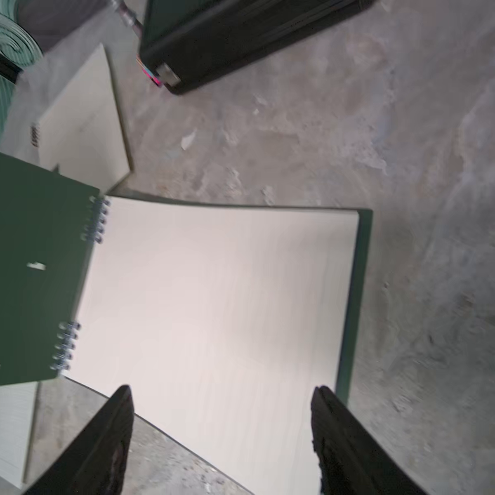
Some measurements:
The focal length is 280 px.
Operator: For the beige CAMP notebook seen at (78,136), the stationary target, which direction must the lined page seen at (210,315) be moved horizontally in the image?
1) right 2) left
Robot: 2) left
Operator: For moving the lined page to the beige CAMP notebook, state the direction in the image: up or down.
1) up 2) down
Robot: 1) up
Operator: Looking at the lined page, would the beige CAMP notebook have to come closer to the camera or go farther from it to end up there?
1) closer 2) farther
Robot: 1) closer
